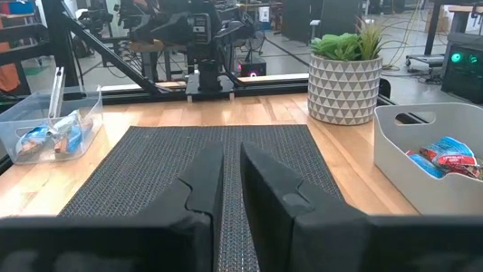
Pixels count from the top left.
Operator: Which one is more in the foreground, the pale grey opaque bin near (x=455, y=194) or the white patterned pot near (x=344, y=81)?
Robot: Looks like the pale grey opaque bin.
Operator: Work out how long the potted plant near (x=346, y=60) is. Give it in m.
Robot: Around 0.174 meters long.
